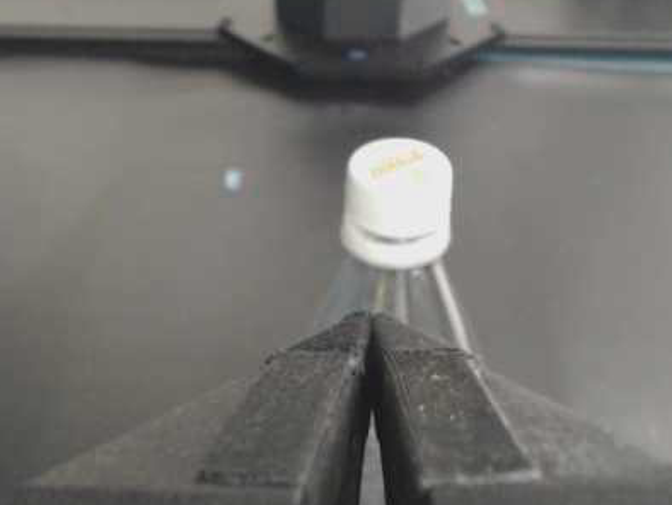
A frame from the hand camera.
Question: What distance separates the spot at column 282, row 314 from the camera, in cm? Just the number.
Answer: 50

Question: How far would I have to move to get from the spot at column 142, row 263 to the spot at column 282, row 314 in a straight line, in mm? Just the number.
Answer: 81

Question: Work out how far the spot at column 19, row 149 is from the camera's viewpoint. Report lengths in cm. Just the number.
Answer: 62

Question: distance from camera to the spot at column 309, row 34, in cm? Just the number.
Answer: 67

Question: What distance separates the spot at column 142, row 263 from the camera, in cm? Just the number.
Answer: 53

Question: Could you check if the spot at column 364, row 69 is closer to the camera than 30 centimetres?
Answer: no

